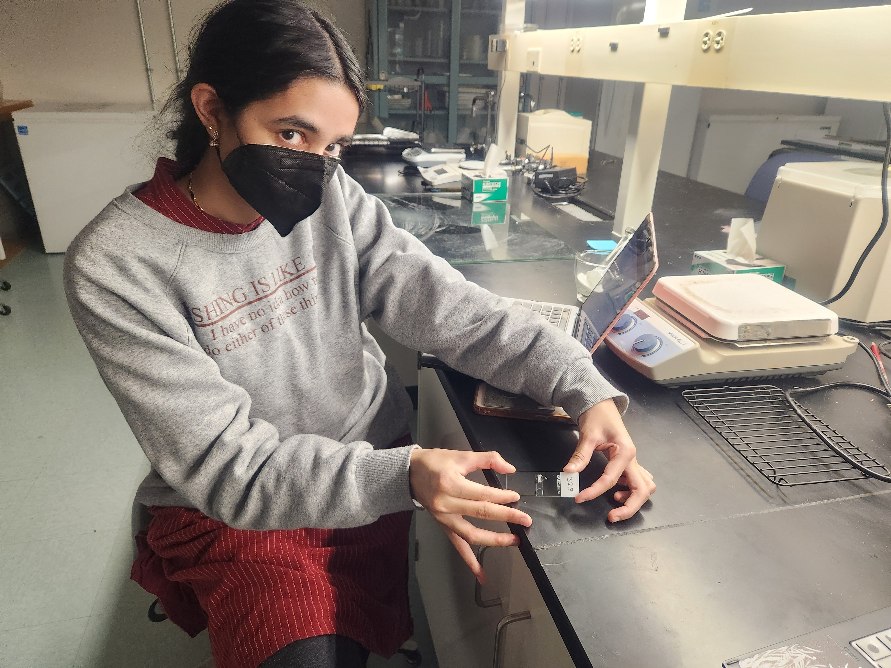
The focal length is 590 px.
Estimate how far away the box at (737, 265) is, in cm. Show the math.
Opposite edges: (692, 260), (785, 268)
Actual size ≈ 18.6 cm
Size in pixels = √((785 − 692)² + (268 − 260)²) = 93 px
Distance = focal length × actual size / size in pixels = 590 × 18.6 / 93 = 118.0 cm
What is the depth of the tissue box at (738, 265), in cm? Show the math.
Opposite edges: (692, 261), (784, 269)
Actual size ≈ 18.6 cm
Size in pixels = √((784 − 692)² + (269 − 261)²) = 92 px
Distance = focal length × actual size / size in pixels = 590 × 18.6 / 92 = 119.3 cm
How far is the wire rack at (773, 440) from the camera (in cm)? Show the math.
Opposite edges: (682, 392), (888, 474)
Actual size ≈ 27.5 cm
Size in pixels = √((888 − 682)² + (474 − 392)²) = 222 px
Distance = focal length × actual size / size in pixels = 590 × 27.5 / 222 = 73.1 cm
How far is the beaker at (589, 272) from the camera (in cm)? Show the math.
Opposite edges: (589, 249), (584, 301)
Actual size ≈ 10.2 cm
Size in pixels = √((589 − 584)² + (301 − 249)²) = 52 px
Distance = focal length × actual size / size in pixels = 590 × 10.2 / 52 = 115.7 cm
